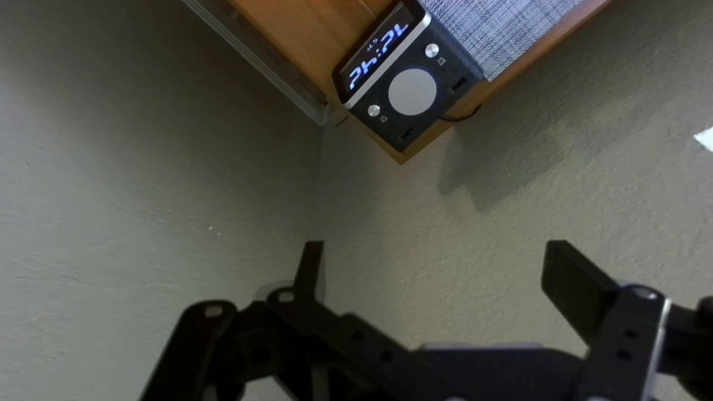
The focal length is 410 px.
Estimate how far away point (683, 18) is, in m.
0.39
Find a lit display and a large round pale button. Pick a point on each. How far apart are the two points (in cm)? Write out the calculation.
Lit display: at (374, 54), depth ≈ 34.3 cm
Large round pale button: at (413, 92), depth ≈ 33.2 cm
Gap in the image plane ≈ 4.7 cm
Depth gap = 34.3 - 33.2 = 1.1 cm
Straight-line distance = sqrt(gap in the image plane^2 + depth gap^2) = sqrt(4.7^2 + 1.1^2) = 4.8 cm
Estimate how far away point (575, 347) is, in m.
0.29
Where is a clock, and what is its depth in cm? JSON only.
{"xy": [446, 84], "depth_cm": 33.1}
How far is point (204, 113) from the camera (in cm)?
65.5
